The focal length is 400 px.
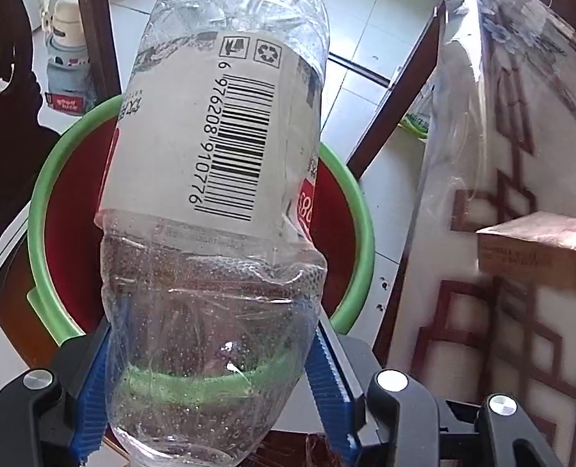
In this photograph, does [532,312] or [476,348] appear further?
[532,312]

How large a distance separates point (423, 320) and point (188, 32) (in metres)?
0.174

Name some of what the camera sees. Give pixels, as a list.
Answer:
- crushed clear plastic bottle [215,186]

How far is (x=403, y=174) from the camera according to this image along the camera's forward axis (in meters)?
1.274

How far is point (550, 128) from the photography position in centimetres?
31.2

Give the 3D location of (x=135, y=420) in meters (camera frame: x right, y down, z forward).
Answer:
(-0.034, 0.045, 0.080)

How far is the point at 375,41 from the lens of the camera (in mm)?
1621

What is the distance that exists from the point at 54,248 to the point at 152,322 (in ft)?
0.690

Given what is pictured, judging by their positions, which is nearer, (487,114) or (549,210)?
(549,210)

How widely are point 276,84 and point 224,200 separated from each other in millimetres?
31

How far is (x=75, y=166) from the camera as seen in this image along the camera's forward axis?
263mm

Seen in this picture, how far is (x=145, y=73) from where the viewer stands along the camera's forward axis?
0.297 ft

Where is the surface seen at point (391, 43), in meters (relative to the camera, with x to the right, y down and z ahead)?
(0.519, -0.871, 1.654)

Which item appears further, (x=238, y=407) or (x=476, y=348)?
(x=476, y=348)

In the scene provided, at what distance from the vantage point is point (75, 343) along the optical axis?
0.084 metres

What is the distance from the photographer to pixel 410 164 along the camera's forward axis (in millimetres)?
1302

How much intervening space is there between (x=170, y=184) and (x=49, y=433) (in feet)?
0.191

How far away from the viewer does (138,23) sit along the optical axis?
1293 millimetres
